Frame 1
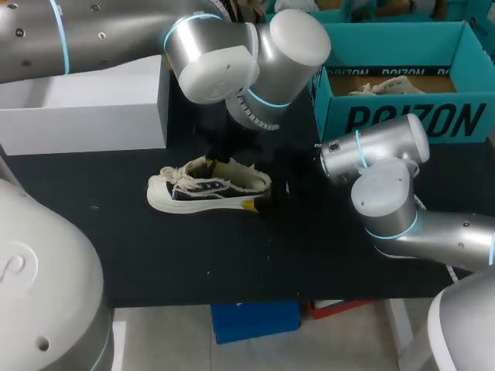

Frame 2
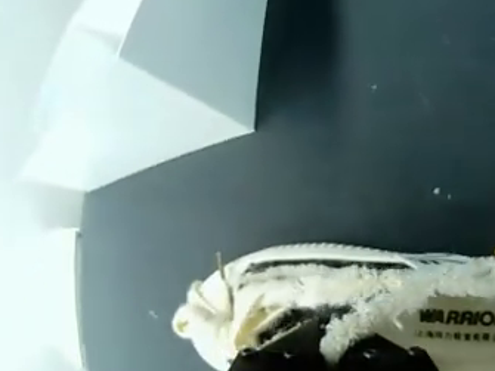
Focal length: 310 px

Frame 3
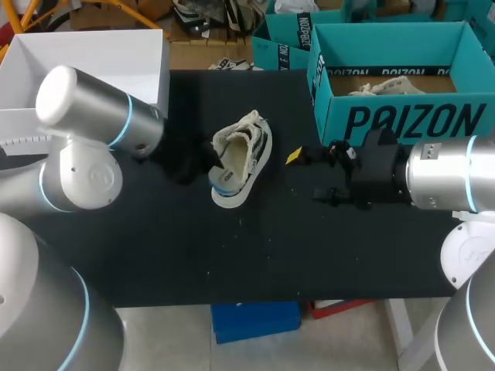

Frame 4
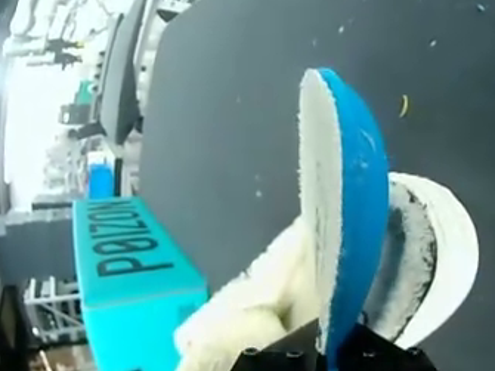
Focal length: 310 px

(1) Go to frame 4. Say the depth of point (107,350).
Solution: roughly 29.8cm
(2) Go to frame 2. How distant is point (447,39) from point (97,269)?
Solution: roughly 51.6cm
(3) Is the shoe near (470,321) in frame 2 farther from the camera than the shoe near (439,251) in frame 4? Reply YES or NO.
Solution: YES
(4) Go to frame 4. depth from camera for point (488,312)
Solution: roughly 10.5cm
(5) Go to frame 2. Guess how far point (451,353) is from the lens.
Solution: roughly 11.5cm
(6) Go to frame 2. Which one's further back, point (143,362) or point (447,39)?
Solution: point (143,362)
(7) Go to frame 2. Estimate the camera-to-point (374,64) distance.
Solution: roughly 21.7cm
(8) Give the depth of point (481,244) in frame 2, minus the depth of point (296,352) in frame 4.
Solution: 6.3cm
